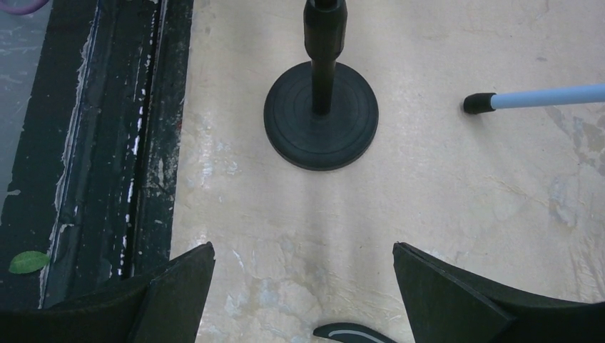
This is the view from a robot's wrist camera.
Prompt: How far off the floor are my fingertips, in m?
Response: 0.131

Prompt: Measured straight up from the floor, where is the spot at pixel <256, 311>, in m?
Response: 0.000

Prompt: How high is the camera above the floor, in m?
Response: 0.281

